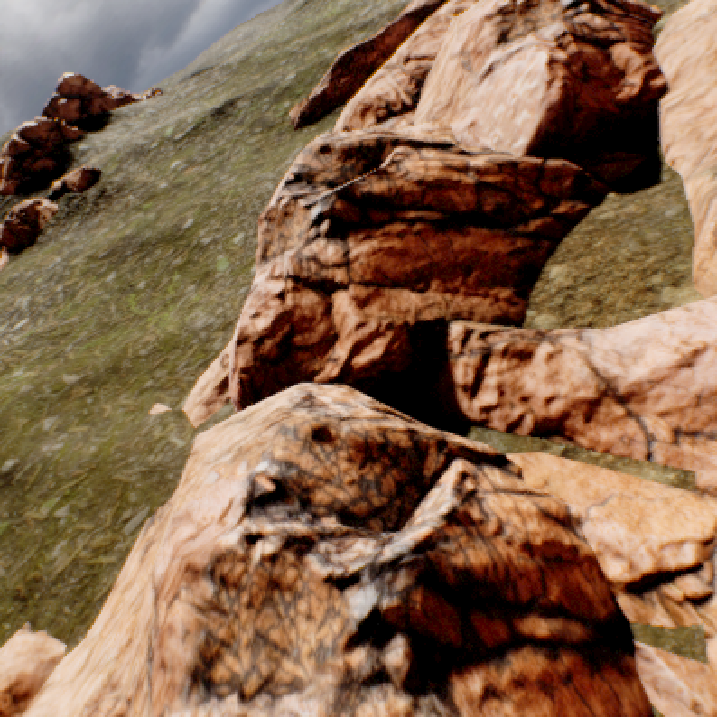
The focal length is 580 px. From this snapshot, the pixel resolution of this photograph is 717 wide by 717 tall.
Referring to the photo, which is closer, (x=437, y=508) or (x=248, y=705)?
(x=248, y=705)

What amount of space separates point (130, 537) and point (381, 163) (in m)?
18.7

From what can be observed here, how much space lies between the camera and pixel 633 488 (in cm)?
1602

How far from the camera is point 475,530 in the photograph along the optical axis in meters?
13.5

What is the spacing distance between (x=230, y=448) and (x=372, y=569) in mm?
5847

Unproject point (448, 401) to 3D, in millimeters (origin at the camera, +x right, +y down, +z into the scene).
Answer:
(2989, 1371, 20216)

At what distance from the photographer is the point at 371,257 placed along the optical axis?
72.2ft

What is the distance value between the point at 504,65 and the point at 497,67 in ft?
2.29

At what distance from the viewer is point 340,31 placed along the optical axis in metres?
57.9

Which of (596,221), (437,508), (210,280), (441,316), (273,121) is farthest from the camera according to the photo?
(273,121)

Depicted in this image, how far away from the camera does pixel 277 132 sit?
1908 inches

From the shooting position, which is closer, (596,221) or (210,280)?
(596,221)

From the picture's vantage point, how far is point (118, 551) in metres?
22.3

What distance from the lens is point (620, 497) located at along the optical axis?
51.8 feet

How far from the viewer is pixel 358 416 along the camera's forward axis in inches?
645

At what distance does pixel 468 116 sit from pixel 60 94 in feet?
202

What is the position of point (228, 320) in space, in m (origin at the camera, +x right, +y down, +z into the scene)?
(-7.10, -2.16, 30.63)

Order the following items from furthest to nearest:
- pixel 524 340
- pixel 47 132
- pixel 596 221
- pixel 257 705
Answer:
pixel 47 132
pixel 596 221
pixel 524 340
pixel 257 705

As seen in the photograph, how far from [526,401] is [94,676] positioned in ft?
48.5

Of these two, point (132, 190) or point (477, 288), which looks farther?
point (132, 190)

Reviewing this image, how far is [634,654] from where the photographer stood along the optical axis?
1377cm

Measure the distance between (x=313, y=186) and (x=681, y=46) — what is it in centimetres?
1741

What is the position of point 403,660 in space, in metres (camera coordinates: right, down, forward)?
(0.75, 5.32, 10.93)
